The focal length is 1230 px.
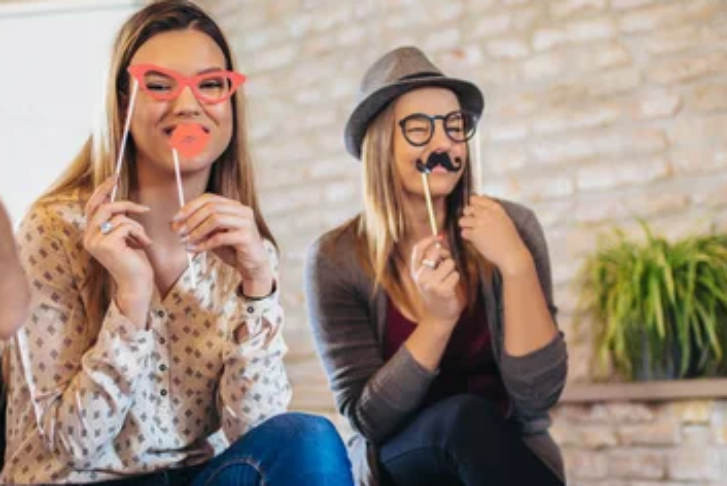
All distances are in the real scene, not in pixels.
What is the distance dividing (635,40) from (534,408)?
226 cm

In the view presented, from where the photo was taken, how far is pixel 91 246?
5.06 ft

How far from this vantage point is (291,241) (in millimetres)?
4950

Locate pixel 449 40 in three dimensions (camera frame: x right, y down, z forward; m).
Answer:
(0.31, -0.74, 4.52)

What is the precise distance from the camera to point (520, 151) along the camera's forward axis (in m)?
4.34

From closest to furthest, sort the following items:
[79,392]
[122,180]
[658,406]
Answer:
[79,392] < [122,180] < [658,406]

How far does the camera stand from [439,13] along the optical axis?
4.55 m

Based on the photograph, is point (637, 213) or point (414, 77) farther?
point (637, 213)

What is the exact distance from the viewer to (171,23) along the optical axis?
1862 millimetres

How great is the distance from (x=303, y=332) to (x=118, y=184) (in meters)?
3.18

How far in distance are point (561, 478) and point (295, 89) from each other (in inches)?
122

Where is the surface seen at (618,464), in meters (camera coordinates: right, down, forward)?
(0.73, 0.63, 3.51)

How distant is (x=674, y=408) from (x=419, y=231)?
1313 mm

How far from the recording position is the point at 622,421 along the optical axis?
349 centimetres

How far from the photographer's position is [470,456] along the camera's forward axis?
1.88 m

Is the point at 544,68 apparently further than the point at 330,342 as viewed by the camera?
Yes

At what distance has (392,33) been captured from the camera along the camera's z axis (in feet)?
15.4

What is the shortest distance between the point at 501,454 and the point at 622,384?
1.72m

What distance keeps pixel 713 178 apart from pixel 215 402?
101 inches

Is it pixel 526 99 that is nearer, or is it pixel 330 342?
pixel 330 342

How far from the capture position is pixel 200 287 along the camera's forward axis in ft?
5.89

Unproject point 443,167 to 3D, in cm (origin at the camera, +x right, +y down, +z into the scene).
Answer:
(15, -14, 231)

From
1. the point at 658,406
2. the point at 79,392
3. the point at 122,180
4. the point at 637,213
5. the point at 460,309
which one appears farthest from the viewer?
the point at 637,213
